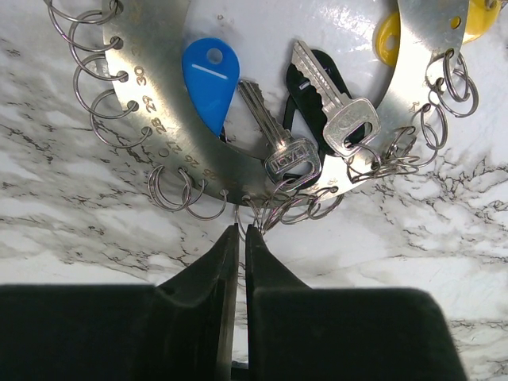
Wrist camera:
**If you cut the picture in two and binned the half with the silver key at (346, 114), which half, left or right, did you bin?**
Right

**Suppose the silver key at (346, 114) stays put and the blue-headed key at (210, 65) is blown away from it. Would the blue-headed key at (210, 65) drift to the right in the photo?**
No

